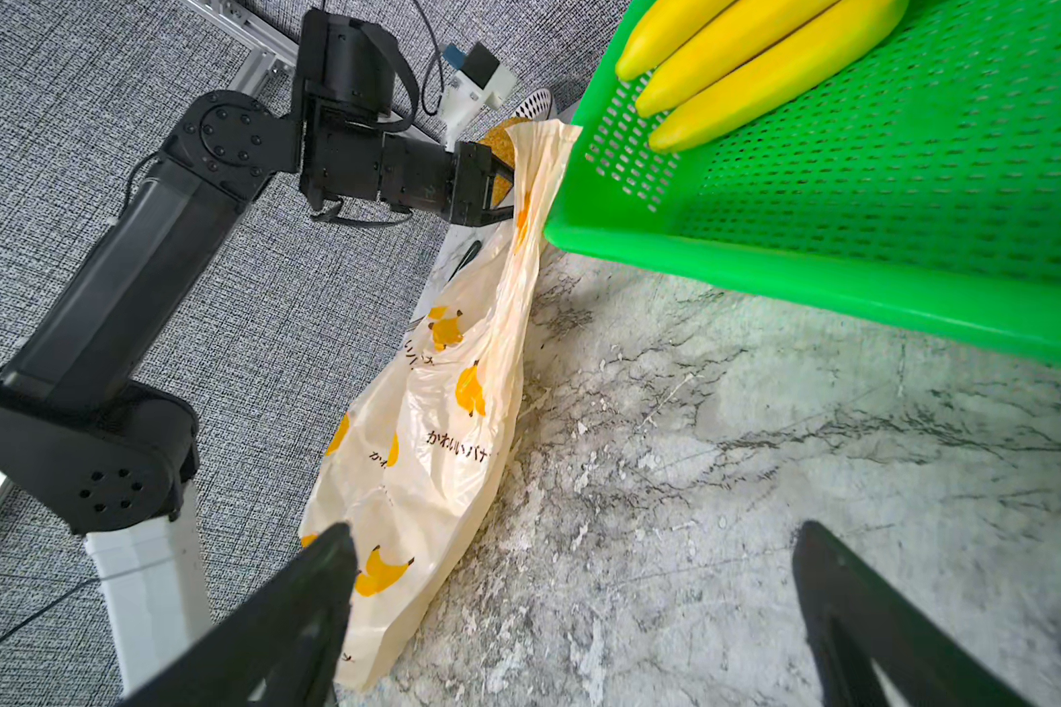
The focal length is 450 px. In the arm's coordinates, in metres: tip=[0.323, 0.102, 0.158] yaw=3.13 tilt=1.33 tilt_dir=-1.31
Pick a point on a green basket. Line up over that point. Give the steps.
Green basket: pixel (992, 191)
Going straight down, the gripper lands at: (870, 639)
Offset right in the image ≈ 0.113 m
Offset up in the image ≈ 0.137 m
Image right, in the arm's axes = (cos(yaw), sin(yaw)) = (cos(3.13), sin(3.13)) = (-1.000, 0.012)
Image up, in the arm's axes = (-sin(yaw), cos(yaw)) = (-0.012, -1.000)
Move = offset right · image right + offset up · image up = 0.113 · (-1.000, 0.012) + 0.137 · (-0.012, -1.000) = (-0.115, -0.136) m
Goal = tip + move = (0.323, 0.102) + (-0.115, -0.136) = (0.208, -0.034) m
Length of the move = √((-0.115)² + (-0.136)²) = 0.178 m
Lined up already (within 0.02 m)? 0.178 ≥ 0.02, so no
